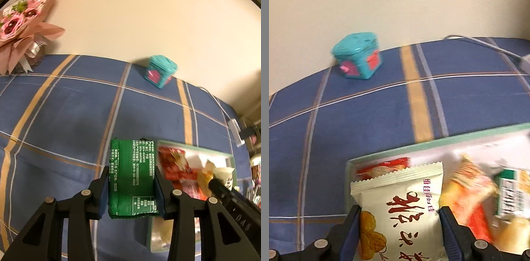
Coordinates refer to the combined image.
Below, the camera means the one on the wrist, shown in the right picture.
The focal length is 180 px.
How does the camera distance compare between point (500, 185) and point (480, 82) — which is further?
point (480, 82)

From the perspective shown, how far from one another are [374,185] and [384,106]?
22.0 centimetres

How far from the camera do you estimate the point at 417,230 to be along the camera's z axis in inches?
3.50

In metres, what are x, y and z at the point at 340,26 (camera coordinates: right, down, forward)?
(-0.138, -0.260, 0.372)

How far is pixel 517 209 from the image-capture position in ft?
0.52

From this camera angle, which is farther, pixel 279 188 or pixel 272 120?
pixel 272 120

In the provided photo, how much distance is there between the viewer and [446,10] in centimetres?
36.3

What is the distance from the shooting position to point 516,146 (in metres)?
0.23

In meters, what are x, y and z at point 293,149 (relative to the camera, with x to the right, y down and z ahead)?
(-0.208, 0.030, 0.308)

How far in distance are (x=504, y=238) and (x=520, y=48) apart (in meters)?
0.47

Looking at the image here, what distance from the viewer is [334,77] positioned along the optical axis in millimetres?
412

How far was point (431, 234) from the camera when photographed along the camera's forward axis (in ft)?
0.29

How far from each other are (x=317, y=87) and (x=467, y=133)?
1.150 feet

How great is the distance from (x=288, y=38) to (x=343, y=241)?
1.605ft

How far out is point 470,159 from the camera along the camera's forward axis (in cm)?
23.3

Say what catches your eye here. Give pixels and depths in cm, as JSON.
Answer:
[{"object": "cream packet", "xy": [404, 231], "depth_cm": 8.9}]

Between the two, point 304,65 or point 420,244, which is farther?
point 304,65

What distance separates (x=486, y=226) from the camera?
0.17 m
